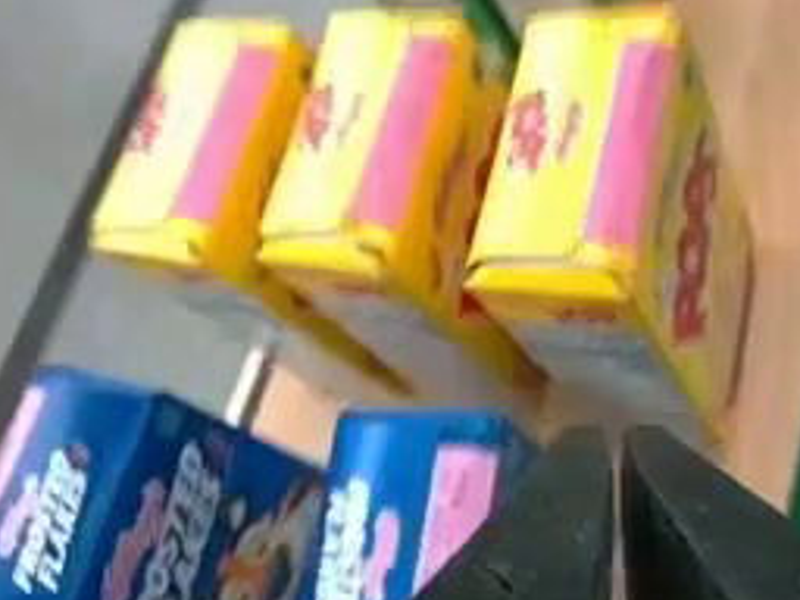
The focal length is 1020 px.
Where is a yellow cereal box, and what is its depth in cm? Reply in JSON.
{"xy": [614, 251], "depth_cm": 21.9}
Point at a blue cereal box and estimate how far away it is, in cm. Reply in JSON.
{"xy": [132, 557], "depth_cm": 24.6}
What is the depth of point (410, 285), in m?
0.252
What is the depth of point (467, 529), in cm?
20.4
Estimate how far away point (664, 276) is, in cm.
24.2
